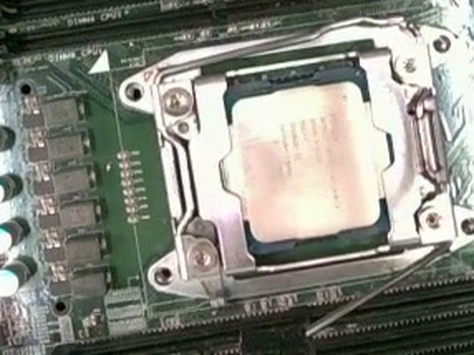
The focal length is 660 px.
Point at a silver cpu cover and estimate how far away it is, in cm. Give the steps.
Location: (330, 151)
Edges: (165, 181), (443, 135)
Span in the image = √((443 − 165)² + (181 − 135)²) = 282 px
Physical span ≈ 8.4 cm
Depth = focal length × physical span / span in the image = 660 × 8.4 / 282 = 19.7 cm
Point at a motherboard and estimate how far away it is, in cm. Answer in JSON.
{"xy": [91, 135], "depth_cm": 19.8}
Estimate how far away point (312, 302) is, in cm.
19.8
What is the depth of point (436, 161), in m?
0.194
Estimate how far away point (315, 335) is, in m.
0.196
